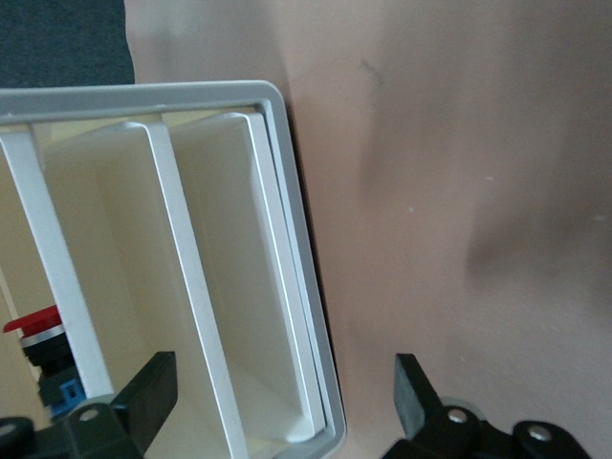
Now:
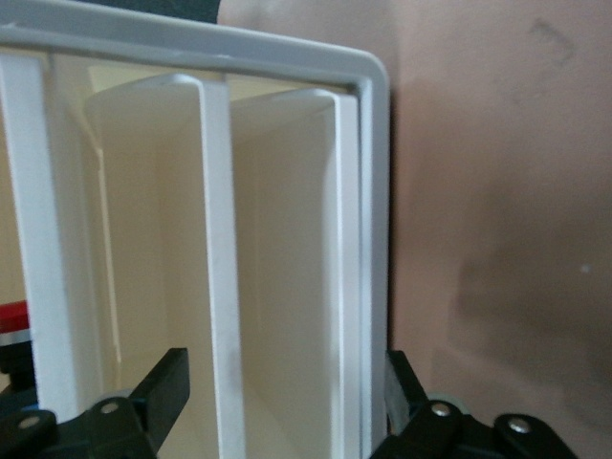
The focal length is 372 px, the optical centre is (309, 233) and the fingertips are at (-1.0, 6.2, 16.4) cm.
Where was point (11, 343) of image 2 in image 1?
[36, 343]
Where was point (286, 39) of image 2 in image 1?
[203, 84]
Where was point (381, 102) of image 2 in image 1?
[280, 115]
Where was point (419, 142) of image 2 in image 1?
[311, 140]
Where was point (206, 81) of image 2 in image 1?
[149, 124]
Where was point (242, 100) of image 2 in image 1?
[174, 127]
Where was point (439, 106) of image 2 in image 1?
[318, 114]
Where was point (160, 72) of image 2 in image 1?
[111, 122]
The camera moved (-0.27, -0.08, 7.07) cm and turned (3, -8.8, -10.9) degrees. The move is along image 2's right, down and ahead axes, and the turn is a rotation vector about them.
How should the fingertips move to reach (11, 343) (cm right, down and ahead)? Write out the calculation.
Same point in image 1: (36, 343)
Lens distortion: small
Corrected for the turn = (36, 343) rotated by (-3, 8.8, 10.9) degrees = (97, 308)
Disparity in x = 97 - 11 = 86 px
Pixels from centre = 97 - 309 = -212 px
Depth = (focal length * move right - pixels from centre * move ahead) / disparity = (372 * (-0.27) - (-212) * 7.07) / 86 = (-100.44 - (-1498.84)) / 86 = 1398.4 / 86 = 16.3 cm
Right of the camera: about -13.2 cm
Down from the camera: about 4.9 cm
From the fingertips = (right, down, depth) - fingertips = (-13.2, 4.9, 16.3) - (-1.0, 6.2, 16.4) = (-12.2, -1.3, -0.1) cm
Would closing now pinch that exact spot? no
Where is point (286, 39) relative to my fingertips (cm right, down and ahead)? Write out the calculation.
Same point in image 1: (203, 84)
Lens distortion: small
Corrected for the turn = (203, 84) rotated by (-3, 8.8, 10.9) degrees = (290, 98)
Disparity in y = 98 - 39 = 59 px
Pixels from centre = 98 - 233 = -135 px
Depth = (focal length * move down - pixels from centre * move ahead) / disparity = (372 * (-0.08) - (-135) * 7.07) / 59 = (-29.76 - (-954.45)) / 59 = 924.69 / 59 = 15.7 cm
Right of the camera = (x - centre x) * depth / focal length = (286 - 309) * 15.7 / 372 = -1.0 cm
Down from the camera = (y - centre y) * depth / focal length = (39 - 233) * 15.7 / 372 = -8.2 cm
From the fingertips = (right, down, depth) - fingertips = (-1.0, -8.2, 15.7) - (-1.0, 6.2, 16.4) = (0.0, -14.4, -0.7) cm
Would closing now pinch that exact spot? no
